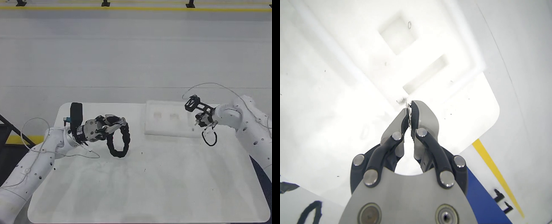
sensor-to-key at pixel <410, 120> distance - 4.6 in.
closer: point <491, 186> or point <477, 121> - Point <477, 121>.
point <459, 58> camera depth - 8.5 in.
range to point <518, 149> - 54.4 in.
